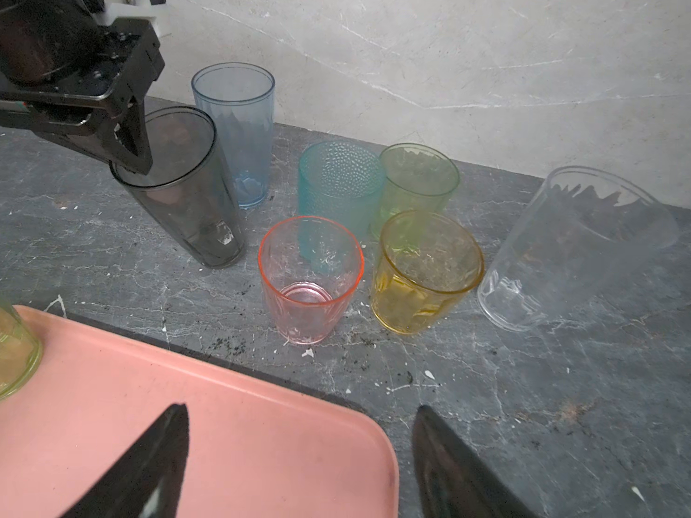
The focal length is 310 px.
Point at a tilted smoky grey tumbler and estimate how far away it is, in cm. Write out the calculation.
Pixel: (193, 202)
Edge pixels: (157, 222), (223, 157)
Span in the image = √((223 - 157)² + (222 - 157)²) = 93 px
Physical span ≈ 7.0 cm
Distance = focal length · physical span / span in the image = 310 · 7.0 / 93 = 23.3 cm
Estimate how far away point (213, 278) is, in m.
0.336
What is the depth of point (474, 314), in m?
0.327
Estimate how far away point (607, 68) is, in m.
0.390
